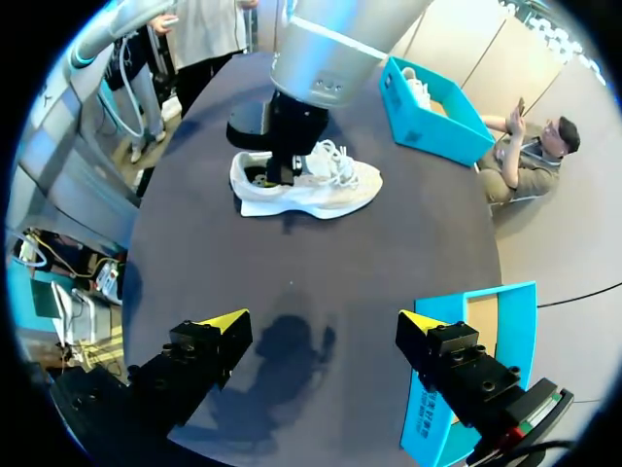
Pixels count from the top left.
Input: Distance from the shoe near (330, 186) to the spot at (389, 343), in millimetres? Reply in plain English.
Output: Close to 309 millimeters.
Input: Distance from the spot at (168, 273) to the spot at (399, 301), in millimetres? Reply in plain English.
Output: Close to 464 millimeters.
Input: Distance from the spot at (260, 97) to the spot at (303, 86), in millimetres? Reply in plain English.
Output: Close to 501 millimeters.
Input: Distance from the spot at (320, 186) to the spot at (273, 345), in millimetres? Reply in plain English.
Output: Close to 283 millimeters.
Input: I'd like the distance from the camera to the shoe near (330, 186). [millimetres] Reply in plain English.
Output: Somewhere near 335 millimeters.
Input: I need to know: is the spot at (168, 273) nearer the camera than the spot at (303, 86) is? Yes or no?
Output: No
